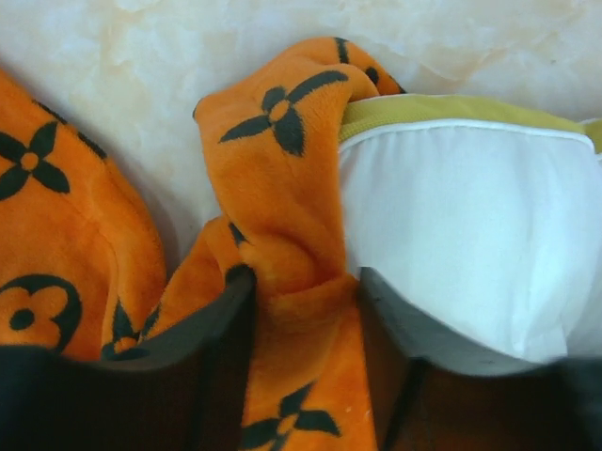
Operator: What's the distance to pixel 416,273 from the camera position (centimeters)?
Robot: Around 17.6 cm.
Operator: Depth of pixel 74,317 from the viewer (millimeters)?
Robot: Pixel 74,317 sits about 224 mm away.
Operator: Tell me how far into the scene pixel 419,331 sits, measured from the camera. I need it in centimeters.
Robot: About 8.8 cm.
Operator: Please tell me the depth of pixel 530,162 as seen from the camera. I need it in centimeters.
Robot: Roughly 18.2 cm.
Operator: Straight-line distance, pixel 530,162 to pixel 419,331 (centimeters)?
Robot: The distance is about 13.4 cm.
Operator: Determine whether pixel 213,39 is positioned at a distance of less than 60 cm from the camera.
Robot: yes
